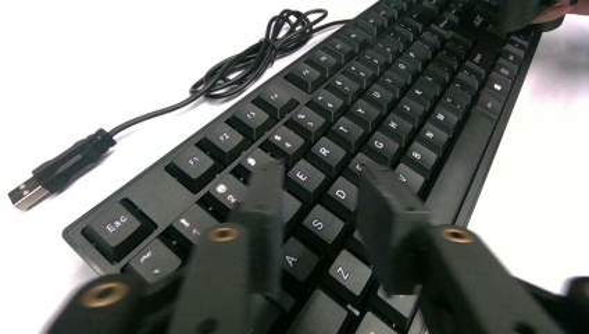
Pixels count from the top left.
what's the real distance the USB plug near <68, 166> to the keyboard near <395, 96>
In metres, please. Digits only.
0.174

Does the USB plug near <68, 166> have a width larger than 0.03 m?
no

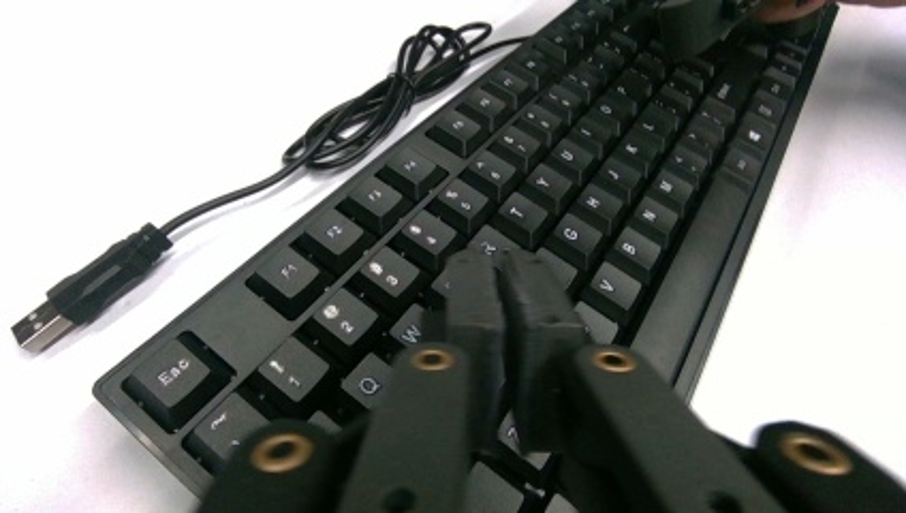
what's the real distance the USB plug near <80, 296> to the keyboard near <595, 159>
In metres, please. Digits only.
0.178

